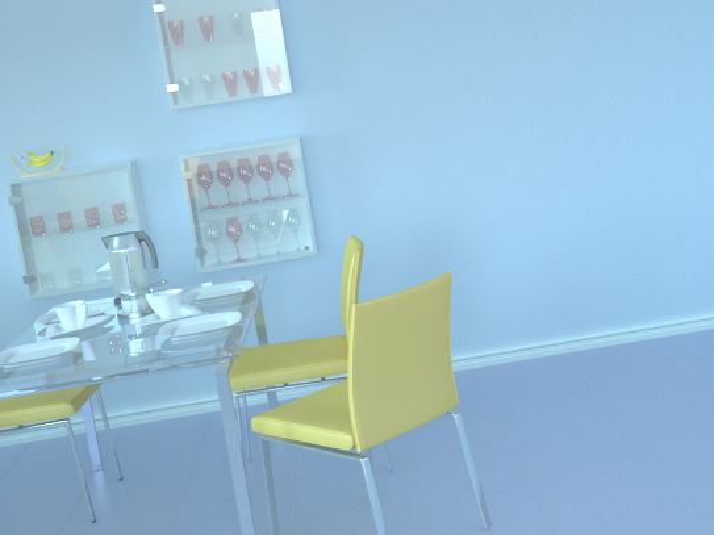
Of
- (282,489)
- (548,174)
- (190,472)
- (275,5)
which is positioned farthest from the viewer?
(548,174)

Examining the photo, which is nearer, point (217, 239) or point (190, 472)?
point (190, 472)

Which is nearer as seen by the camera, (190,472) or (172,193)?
(190,472)

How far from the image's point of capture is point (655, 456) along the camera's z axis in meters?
3.41

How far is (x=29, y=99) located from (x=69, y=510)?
158 centimetres

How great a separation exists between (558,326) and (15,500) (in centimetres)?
211

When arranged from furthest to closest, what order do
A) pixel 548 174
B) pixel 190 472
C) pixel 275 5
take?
pixel 548 174 > pixel 275 5 > pixel 190 472

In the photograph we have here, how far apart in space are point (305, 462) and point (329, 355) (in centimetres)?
42

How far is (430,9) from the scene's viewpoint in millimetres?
4455

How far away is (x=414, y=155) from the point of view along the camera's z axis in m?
4.55

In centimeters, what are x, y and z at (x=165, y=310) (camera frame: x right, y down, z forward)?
(-56, 12, 348)

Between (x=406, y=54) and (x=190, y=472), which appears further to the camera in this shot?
(x=406, y=54)

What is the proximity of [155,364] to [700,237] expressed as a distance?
2525mm

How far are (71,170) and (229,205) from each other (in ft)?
2.01

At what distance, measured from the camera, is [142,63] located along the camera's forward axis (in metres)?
4.47

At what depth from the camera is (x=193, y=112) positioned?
4.51m

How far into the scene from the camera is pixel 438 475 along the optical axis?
3.57 m

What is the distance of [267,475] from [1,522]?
3.69ft

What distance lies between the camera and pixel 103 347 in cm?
329

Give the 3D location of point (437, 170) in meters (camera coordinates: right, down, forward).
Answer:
(0.32, -0.38, 4.56)

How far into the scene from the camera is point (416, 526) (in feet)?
10.6

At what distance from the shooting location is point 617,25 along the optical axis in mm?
4475

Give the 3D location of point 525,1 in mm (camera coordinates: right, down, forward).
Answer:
(654, -1035, 4456)
